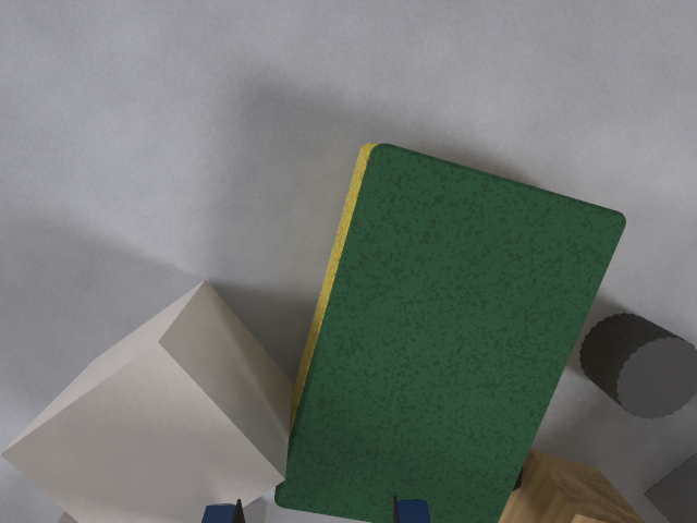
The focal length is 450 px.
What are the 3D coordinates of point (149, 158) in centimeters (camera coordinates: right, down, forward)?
(-6.1, -3.1, 13.7)

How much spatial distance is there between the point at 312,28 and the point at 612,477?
20.2 cm

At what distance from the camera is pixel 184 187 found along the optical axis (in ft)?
0.460

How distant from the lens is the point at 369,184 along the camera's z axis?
0.112 m

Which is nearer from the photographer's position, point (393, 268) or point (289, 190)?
point (393, 268)

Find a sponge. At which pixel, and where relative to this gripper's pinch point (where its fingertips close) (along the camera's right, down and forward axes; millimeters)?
(438, 338), offset (32, -42, 16)

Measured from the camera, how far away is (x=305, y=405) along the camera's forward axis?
127mm

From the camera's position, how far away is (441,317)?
0.123 meters

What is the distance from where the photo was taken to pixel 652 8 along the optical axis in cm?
13.8

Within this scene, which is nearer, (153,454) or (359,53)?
(153,454)

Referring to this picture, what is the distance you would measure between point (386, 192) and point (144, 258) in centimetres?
8.3

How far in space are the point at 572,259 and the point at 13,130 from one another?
164mm

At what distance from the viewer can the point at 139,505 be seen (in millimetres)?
113

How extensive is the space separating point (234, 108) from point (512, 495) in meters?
0.174

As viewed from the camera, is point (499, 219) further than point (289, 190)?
No

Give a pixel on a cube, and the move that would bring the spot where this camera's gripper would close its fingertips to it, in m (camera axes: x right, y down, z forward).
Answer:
[164, 422], offset (-0.037, -0.025, -0.001)

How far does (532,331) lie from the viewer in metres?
0.127

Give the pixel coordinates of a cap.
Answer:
[640, 365]

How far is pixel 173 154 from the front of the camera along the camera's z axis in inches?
5.41

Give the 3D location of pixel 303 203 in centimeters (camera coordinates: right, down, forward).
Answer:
(-1.5, -1.9, 14.4)
